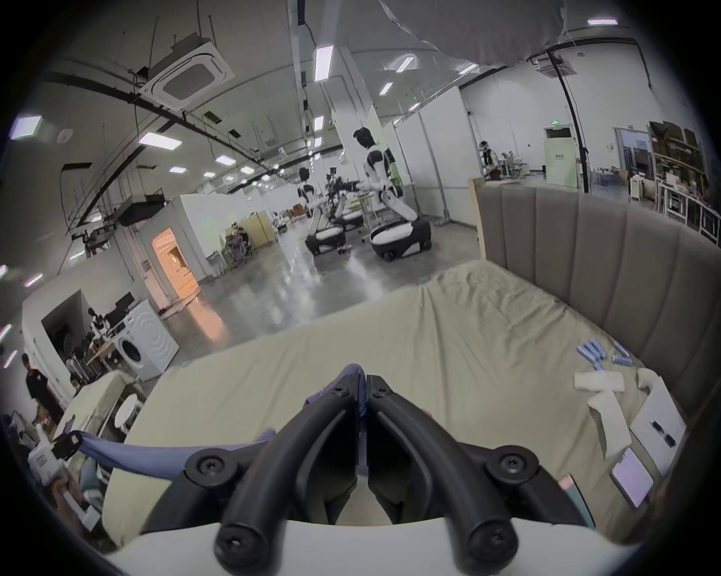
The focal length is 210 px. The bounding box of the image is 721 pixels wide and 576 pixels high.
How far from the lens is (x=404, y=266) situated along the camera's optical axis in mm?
2272

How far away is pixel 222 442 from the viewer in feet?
1.450

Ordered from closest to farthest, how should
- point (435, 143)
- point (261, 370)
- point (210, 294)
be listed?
point (261, 370), point (435, 143), point (210, 294)

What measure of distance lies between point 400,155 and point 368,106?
8.288 feet

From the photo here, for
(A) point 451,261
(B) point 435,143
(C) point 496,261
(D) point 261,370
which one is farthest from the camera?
(B) point 435,143

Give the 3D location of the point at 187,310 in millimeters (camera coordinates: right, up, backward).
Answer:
(-4132, -533, -3995)

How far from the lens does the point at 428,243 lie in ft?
7.822

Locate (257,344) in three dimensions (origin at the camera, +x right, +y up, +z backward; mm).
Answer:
(-472, -260, -890)

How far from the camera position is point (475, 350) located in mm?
507

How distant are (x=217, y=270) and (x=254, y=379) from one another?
708.6cm

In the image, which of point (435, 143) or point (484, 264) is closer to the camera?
point (484, 264)

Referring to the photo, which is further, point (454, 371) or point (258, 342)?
point (258, 342)

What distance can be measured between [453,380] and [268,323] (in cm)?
209.9

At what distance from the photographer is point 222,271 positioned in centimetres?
623.9

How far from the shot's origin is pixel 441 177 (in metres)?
2.729

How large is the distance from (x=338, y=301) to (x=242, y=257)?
5.522 meters

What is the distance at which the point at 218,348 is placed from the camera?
2.009 m

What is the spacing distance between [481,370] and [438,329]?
0.208 m

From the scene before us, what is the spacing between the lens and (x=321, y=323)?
90.0 centimetres

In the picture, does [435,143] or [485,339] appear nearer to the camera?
[485,339]

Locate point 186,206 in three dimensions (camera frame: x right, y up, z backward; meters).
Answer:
(-5.639, 2.664, -5.101)

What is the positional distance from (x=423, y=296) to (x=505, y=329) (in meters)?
0.357

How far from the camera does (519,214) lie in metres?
0.581
